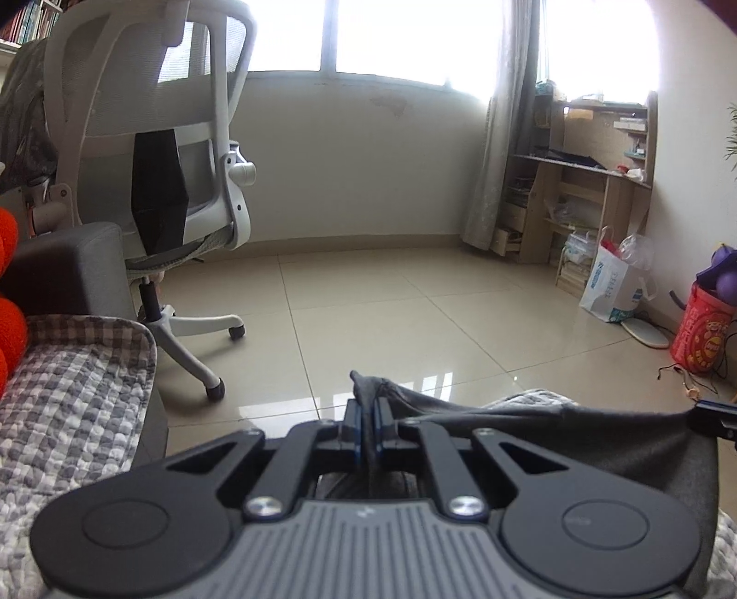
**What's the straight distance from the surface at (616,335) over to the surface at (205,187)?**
158 cm.

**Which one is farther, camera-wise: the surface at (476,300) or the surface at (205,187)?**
The surface at (476,300).

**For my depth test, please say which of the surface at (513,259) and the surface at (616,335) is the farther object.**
The surface at (513,259).

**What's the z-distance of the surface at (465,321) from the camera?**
126 cm.

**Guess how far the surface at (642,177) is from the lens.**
114 cm.

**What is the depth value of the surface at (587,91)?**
141 cm.

